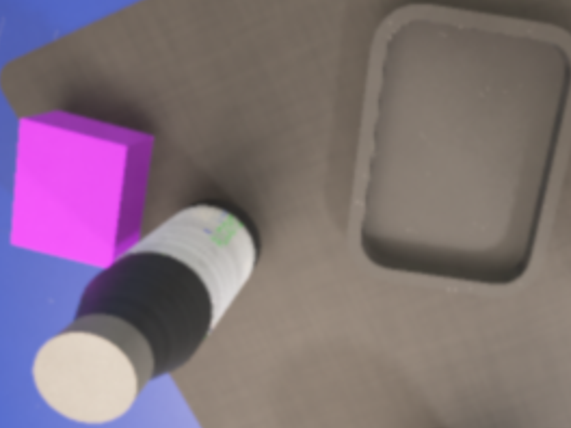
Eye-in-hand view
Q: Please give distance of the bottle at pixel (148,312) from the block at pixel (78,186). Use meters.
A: Close to 0.101 meters.
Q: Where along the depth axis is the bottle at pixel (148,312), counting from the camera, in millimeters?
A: 218 millimeters or so.
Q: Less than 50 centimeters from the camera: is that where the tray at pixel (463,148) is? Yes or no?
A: yes
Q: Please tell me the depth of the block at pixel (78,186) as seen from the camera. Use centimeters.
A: About 29.9 centimeters from the camera.
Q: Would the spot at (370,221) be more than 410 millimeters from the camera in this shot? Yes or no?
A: no
